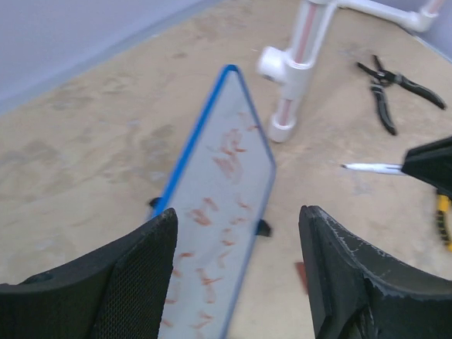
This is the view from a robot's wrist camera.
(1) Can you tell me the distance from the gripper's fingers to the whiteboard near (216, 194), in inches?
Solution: ~6.8 in
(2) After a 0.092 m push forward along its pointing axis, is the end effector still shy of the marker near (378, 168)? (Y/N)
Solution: Y
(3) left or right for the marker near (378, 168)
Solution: right
